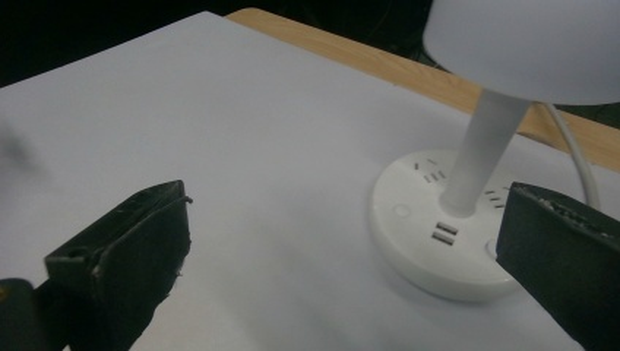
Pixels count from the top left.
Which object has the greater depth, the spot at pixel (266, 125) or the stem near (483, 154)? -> Of the two, the spot at pixel (266, 125) and the stem near (483, 154), the farther is the spot at pixel (266, 125).
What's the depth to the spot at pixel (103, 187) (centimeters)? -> From the lens, the spot at pixel (103, 187) is about 28.9 centimeters away.
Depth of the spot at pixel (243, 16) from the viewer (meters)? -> The range from the camera to the spot at pixel (243, 16) is 0.582 meters.
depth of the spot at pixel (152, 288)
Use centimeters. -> The distance from the camera to the spot at pixel (152, 288) is 7.0 centimeters.
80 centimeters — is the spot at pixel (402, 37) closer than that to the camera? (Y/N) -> N
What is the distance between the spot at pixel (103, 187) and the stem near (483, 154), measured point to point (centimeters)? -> The distance of the spot at pixel (103, 187) from the stem near (483, 154) is about 30.7 centimeters.
